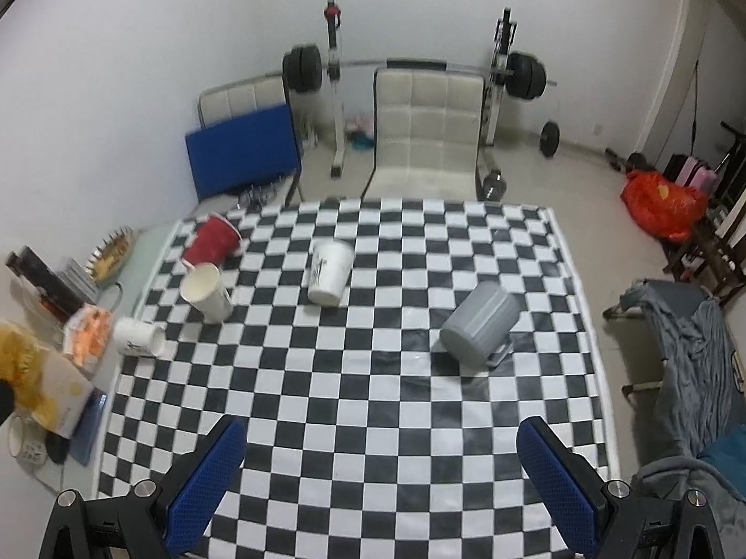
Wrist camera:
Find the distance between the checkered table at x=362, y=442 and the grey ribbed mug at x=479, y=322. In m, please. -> 0.227 m
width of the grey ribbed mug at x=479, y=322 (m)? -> 0.120 m
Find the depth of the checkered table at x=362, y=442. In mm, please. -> 423 mm
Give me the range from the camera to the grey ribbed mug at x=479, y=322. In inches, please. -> 16.7 in
